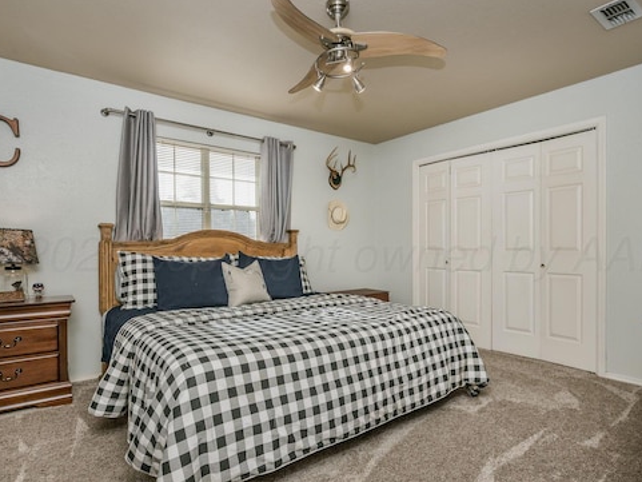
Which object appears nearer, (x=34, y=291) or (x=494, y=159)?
(x=34, y=291)

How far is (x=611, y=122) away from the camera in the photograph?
3.19 meters

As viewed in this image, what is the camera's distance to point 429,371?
2.49 m

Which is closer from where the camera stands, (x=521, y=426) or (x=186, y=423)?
(x=186, y=423)

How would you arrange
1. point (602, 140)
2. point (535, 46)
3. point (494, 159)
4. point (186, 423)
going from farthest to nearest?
1. point (494, 159)
2. point (602, 140)
3. point (535, 46)
4. point (186, 423)

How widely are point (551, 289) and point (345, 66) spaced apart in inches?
108

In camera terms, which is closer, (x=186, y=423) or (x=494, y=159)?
(x=186, y=423)

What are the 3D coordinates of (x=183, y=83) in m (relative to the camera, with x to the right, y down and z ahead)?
(-1.13, -1.29, 3.40)

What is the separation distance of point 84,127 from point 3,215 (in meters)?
0.90

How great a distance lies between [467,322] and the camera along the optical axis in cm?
428

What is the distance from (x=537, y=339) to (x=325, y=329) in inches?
98.5

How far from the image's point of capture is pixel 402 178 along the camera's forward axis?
494cm

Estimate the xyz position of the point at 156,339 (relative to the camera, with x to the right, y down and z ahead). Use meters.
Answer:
(-0.82, 0.50, 2.01)

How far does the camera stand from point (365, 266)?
5168 millimetres

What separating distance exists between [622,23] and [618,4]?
0.82ft

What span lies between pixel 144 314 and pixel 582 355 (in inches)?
139

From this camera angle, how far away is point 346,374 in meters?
2.09

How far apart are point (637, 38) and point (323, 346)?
2.81m

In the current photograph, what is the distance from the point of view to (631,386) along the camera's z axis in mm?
2956

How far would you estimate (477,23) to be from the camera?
2.48m

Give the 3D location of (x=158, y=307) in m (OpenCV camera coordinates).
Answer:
(-1.21, 0.50, 3.01)

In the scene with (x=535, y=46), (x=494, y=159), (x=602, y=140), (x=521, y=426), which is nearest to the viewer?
(x=521, y=426)

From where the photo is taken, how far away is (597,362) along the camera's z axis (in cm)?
324
